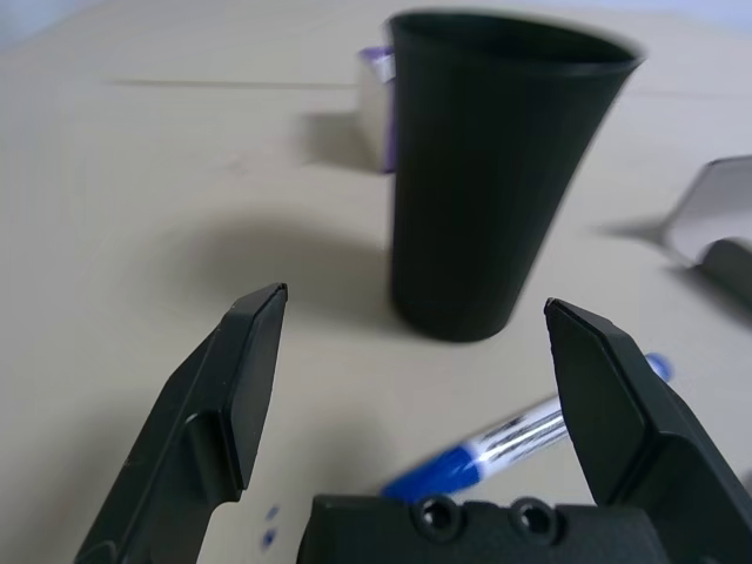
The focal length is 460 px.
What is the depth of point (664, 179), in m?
0.332
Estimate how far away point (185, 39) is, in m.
0.550
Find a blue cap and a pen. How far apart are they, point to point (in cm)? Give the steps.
Blue cap: at (450, 472), depth ≈ 15.6 cm
Pen: at (484, 455), depth ≈ 16.2 cm
Gap in the image plane ≈ 1.3 cm
Depth gap = 16.2 - 15.6 = 0.6 cm
Distance = sqrt(gap in the image plane^2 + depth gap^2) = sqrt(1.3^2 + 0.6^2) = 1.4 cm
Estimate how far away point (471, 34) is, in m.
0.176
